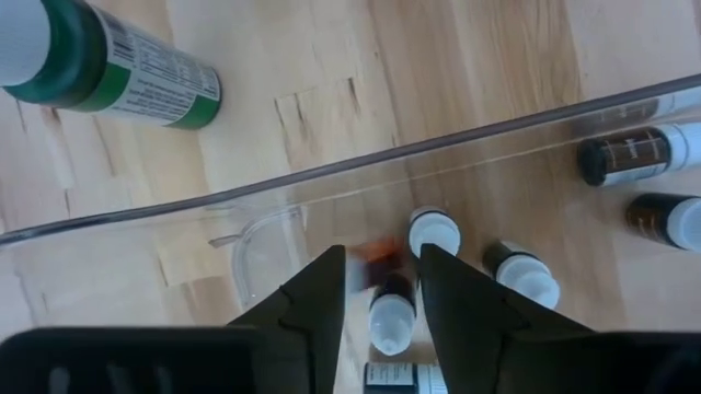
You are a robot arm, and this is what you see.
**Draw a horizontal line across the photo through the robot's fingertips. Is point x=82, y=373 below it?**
yes

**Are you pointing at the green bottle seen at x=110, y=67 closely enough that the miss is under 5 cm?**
no

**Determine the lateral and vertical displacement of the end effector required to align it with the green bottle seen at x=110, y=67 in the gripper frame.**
8.5 cm to the left and 5.7 cm up

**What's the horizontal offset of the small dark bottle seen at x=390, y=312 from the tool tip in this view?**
0.3 cm to the right

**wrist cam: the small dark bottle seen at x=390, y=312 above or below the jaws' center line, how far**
2.7 cm down

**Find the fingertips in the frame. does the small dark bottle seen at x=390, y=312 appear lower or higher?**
lower

